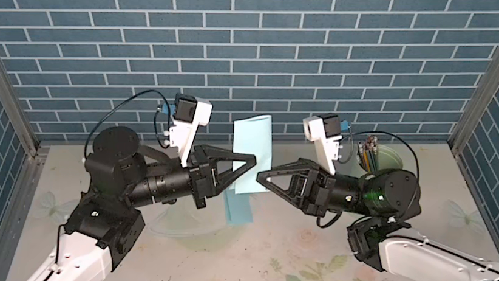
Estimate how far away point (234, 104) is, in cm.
116.0
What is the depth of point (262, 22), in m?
0.99
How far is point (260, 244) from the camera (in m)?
1.03
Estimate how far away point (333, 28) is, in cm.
99.9
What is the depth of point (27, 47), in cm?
104.1
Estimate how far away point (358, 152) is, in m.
1.00
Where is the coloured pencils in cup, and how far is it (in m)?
(366, 151), 0.981 m
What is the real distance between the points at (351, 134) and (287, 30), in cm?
43.0
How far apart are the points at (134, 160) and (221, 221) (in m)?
0.54
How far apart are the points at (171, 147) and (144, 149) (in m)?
0.07
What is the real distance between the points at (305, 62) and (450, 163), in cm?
50.4
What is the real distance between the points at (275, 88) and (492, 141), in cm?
56.5
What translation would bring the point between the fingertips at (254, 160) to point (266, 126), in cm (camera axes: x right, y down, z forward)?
1.7, -4.8, -1.1
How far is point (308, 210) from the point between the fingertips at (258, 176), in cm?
9.0
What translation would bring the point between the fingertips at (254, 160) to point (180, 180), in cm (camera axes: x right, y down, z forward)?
-10.2, 2.9, -4.1
